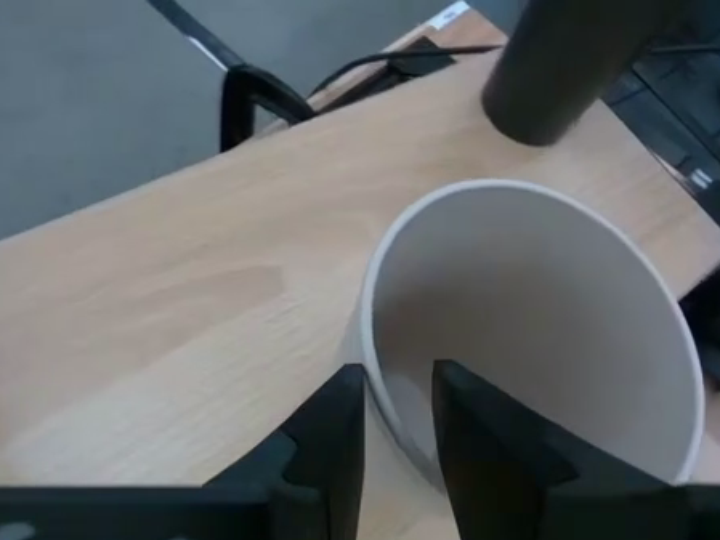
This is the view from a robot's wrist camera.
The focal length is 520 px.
**Question:** After mirroring the image top-to-bottom, on which side of the gripper, right or left, would the white mug at (512, 289) sit?
a: right b: left
**Answer:** a: right

**Question:** Dragging both straight at the camera, does the tall black cup at (579, 39) reach it after the white mug at (512, 289)?
a: no b: yes
**Answer:** b: yes

**Question:** If the tall black cup at (579, 39) were moved to the opposite side of the gripper, would it then be to the left of the gripper from the camera's view?
a: no b: yes
**Answer:** b: yes

**Question:** If someone blew on the white mug at (512, 289) from the side facing the middle of the photo, which way would it drift in the image, right or left?
a: right b: left
**Answer:** a: right

**Question:** Would shoving the tall black cup at (579, 39) leftward bring it closer to the middle of the picture?
a: yes b: no
**Answer:** a: yes

**Question:** Suppose the picture is drawn on a screen starting at its bottom row. Which shows up first, the tall black cup at (579, 39) or the white mug at (512, 289)?
a: the white mug b: the tall black cup
**Answer:** a: the white mug

